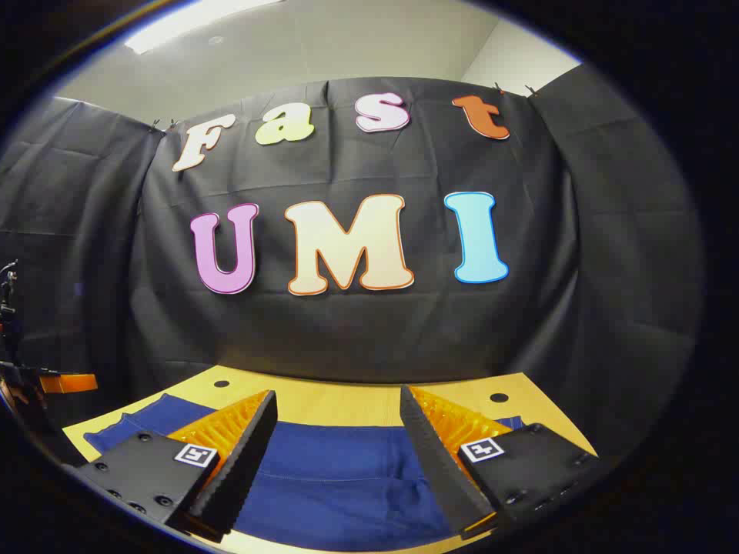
| estimated depth of the surface at (216, 443) | 2.7 inches |
| the yellow wooden table @ (338, 402) depth value | 22.4 inches |
| the surface at (367, 118) camera depth | 28.2 inches |
| point-to-point distance the yellow wooden table @ (338, 402)–the surface at (221, 371) | 18.2 inches |
| depth reading for the surface at (399, 449) | 14.3 inches |
| lens-to-surface at (221, 371) distance | 27.4 inches |
| the surface at (413, 418) vs the surface at (490, 380) closest | The surface at (413, 418) |
